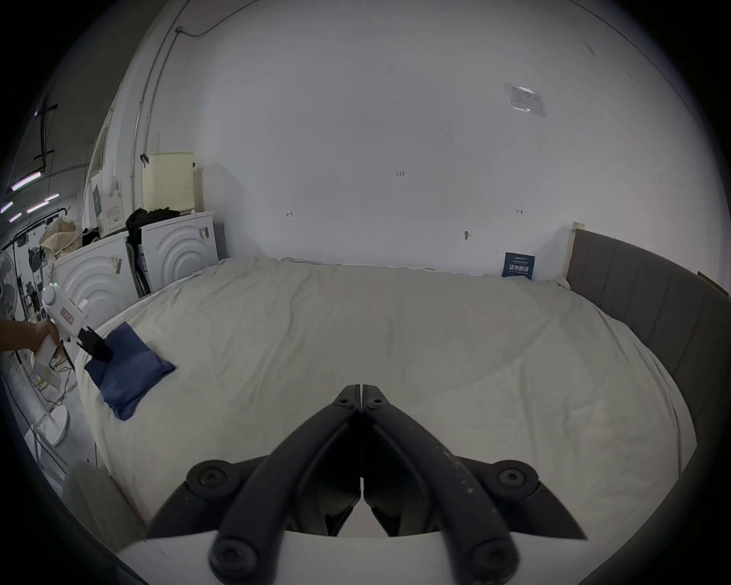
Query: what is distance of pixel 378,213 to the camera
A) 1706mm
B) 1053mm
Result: B)
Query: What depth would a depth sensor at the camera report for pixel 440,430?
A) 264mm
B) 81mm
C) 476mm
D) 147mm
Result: A)
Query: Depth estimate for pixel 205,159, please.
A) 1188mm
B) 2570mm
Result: A)
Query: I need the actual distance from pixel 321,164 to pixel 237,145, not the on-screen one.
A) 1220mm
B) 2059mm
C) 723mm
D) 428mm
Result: C)
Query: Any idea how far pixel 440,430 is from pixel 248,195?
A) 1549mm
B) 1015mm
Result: A)
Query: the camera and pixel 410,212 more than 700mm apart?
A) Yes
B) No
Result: A)
